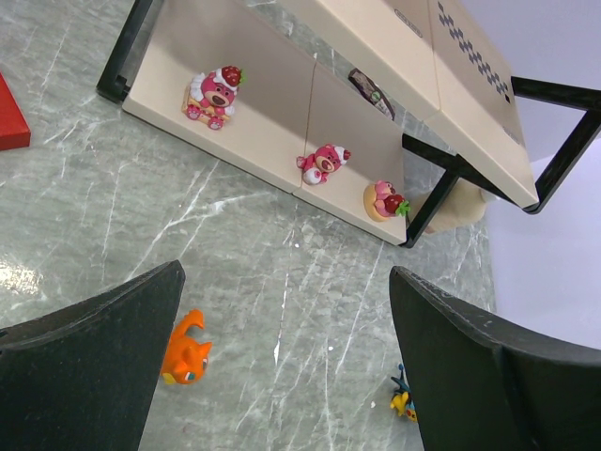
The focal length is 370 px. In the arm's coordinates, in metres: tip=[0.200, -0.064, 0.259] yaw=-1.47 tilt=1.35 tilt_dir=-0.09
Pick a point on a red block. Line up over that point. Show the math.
Red block: at (15, 135)
Spot straight below the gripper: (109, 326)
Offset right in the image ≈ -0.108 m
Offset up in the image ≈ 0.141 m
Image right, in the arm's axes = (cos(yaw), sin(yaw)) = (cos(-1.47), sin(-1.47)) = (0.101, -0.995)
Image up, in the arm's axes = (-sin(yaw), cos(yaw)) = (0.995, 0.101)
Move = offset right × image right + offset up × image up = -0.108 × (0.101, -0.995) + 0.141 × (0.995, 0.101) = (0.129, 0.122) m
New position = tip + move = (0.200, -0.064) + (0.129, 0.122) = (0.329, 0.058) m
Distance to move = √(0.129² + 0.122²) = 0.178 m
Lined up already (within 0.02 m)? 0.178 ≥ 0.02, so no
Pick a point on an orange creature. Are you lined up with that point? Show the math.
Orange creature: at (186, 356)
Spot straight below the gripper: (109, 326)
Offset right in the image ≈ 0.050 m
Offset up in the image ≈ -0.025 m
Image right, in the arm's axes = (cos(yaw), sin(yaw)) = (cos(-1.47), sin(-1.47)) = (0.101, -0.995)
Image up, in the arm's axes = (-sin(yaw), cos(yaw)) = (0.995, 0.101)
Move = offset right × image right + offset up × image up = 0.050 × (0.101, -0.995) + (-0.025) × (0.995, 0.101) = (-0.020, -0.052) m
New position = tip + move = (0.200, -0.064) + (-0.020, -0.052) = (0.180, -0.116) m
Distance to move = √((-0.020)² + (-0.052)²) = 0.056 m
Lined up (within 0.02 m)? 0.056 ≥ 0.02, so no
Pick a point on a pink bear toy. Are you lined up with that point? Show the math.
Pink bear toy: at (331, 157)
Spot straight below the gripper: (109, 326)
Offset right in the image ≈ 0.196 m
Offset up in the image ≈ 0.221 m
Image right, in the arm's axes = (cos(yaw), sin(yaw)) = (cos(-1.47), sin(-1.47)) = (0.101, -0.995)
Image up, in the arm's axes = (-sin(yaw), cos(yaw)) = (0.995, 0.101)
Move = offset right × image right + offset up × image up = 0.196 × (0.101, -0.995) + 0.221 × (0.995, 0.101) = (0.240, -0.173) m
New position = tip + move = (0.200, -0.064) + (0.240, -0.173) = (0.440, -0.237) m
Distance to move = √(0.240² + (-0.173)²) = 0.296 m
Lined up (within 0.02 m)? 0.296 ≥ 0.02, so no
